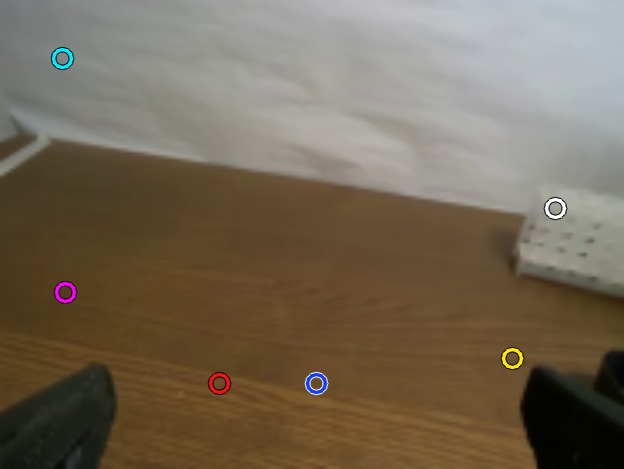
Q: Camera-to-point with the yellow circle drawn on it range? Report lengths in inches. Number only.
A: 13.9
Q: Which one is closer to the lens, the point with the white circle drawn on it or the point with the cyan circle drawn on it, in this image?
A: point with the white circle drawn on it
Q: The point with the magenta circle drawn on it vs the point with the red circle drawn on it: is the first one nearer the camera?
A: No
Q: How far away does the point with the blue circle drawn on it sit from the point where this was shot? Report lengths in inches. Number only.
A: 12.2
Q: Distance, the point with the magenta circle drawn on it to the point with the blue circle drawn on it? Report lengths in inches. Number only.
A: 9.2
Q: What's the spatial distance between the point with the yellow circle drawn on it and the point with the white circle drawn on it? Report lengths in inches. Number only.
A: 6.6
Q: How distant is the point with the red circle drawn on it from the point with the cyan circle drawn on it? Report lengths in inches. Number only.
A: 22.4
